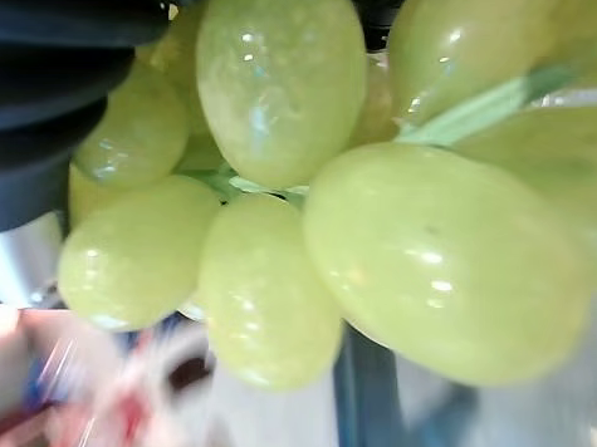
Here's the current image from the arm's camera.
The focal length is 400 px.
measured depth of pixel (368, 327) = 3 in
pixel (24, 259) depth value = 3 in
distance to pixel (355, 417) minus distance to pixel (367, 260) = 15 in
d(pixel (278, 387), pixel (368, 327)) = 1 in
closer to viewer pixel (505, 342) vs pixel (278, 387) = Pixel (505, 342)
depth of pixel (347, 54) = 3 in
